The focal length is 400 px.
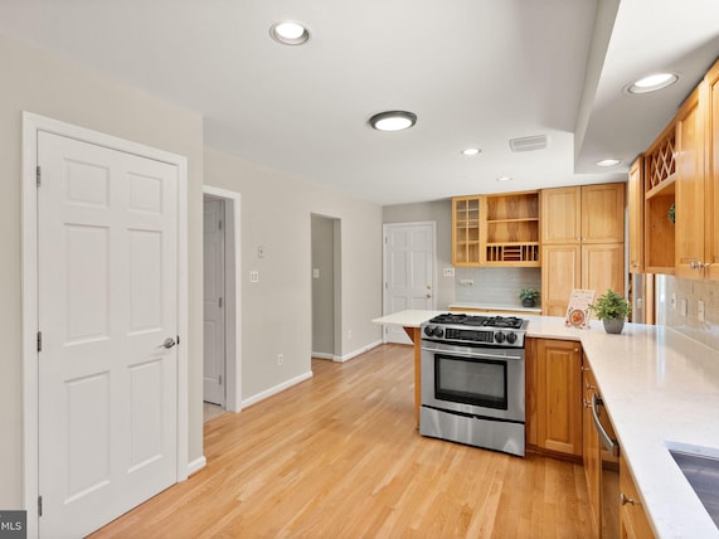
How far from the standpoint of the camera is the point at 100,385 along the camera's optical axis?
203 centimetres

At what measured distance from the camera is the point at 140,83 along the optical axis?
7.07 ft

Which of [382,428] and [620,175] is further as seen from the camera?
[620,175]

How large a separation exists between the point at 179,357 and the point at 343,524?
136 centimetres

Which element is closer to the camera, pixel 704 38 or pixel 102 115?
pixel 704 38

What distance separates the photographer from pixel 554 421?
9.48 feet

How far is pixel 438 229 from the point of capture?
6.31m

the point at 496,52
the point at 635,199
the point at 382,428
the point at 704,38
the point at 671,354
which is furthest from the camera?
the point at 382,428

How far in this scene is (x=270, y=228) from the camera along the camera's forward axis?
13.7 feet

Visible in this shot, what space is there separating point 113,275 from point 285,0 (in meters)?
1.57

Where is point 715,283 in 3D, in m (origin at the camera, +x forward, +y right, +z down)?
(2.09, 1.78, 0.07)

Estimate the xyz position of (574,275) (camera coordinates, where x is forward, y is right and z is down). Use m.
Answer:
(5.13, 2.68, 0.07)

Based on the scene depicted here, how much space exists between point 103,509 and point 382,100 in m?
2.73

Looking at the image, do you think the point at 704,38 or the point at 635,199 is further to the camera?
the point at 635,199

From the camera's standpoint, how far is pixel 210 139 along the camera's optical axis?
313 centimetres

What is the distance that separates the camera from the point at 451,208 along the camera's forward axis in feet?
20.3

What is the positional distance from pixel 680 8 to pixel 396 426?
10.3 ft

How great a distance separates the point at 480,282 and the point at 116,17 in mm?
5411

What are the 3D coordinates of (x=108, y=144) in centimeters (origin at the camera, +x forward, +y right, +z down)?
(205, -132, -66)

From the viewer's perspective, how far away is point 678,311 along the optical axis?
2.68 m

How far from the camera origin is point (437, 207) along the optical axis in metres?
6.32

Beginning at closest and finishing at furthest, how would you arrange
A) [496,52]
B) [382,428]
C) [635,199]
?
1. [496,52]
2. [635,199]
3. [382,428]

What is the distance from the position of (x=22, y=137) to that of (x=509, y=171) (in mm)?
4040
